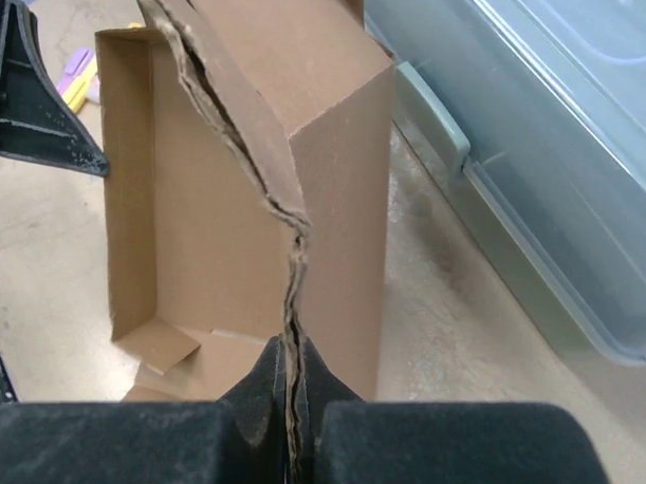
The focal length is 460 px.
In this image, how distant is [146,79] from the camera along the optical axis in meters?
0.343

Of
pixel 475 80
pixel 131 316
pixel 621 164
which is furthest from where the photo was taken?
pixel 131 316

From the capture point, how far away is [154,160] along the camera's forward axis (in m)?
0.372

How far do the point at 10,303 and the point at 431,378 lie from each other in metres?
0.443

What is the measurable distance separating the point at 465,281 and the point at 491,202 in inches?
4.36

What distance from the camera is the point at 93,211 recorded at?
50.3 cm

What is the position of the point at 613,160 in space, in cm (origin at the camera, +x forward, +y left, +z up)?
(23.0, -14.1, 4.0)

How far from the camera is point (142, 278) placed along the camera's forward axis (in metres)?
0.385

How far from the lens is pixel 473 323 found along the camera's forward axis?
410 millimetres

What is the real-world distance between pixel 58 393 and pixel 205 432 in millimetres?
492

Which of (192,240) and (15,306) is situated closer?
(192,240)

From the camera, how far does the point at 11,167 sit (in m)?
0.543

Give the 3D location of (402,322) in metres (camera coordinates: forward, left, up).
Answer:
(0.418, -0.071, -0.073)

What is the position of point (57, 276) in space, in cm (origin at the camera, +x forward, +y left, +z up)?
(48.0, 28.9, -3.7)

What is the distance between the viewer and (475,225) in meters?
0.406

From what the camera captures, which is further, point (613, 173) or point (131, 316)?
point (131, 316)

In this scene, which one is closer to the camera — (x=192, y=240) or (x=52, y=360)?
(x=192, y=240)

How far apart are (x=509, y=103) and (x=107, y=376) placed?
416 millimetres

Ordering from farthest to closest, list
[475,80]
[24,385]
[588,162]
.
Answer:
[24,385] → [475,80] → [588,162]

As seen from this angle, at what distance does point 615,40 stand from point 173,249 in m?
0.336

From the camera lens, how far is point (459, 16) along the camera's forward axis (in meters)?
0.289

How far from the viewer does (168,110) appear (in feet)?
1.158

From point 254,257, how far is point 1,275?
323mm
